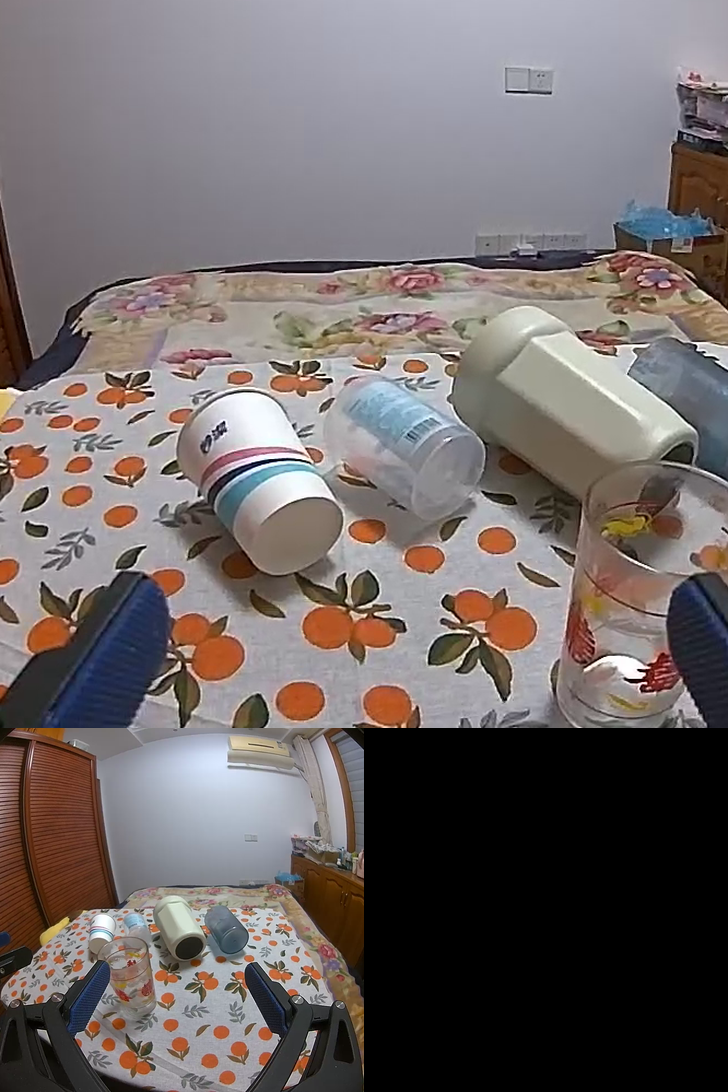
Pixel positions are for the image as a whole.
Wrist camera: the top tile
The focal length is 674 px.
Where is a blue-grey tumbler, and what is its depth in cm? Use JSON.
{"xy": [712, 406], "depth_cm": 39.1}
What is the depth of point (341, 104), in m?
2.056
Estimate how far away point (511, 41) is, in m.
2.046
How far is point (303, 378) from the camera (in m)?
0.515
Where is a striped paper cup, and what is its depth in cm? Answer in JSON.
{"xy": [263, 483], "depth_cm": 31.3}
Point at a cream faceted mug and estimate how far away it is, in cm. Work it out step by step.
Pixel: (567, 400)
Endpoints: (533, 466), (610, 357)
Size in pixels = sqrt((610 - 533)^2 + (466 - 357)^2) = 133 px
True size ≈ 7.7 cm
Depth = focal length * true size / size in pixels = 674 * 7.7 / 133 = 39.0 cm
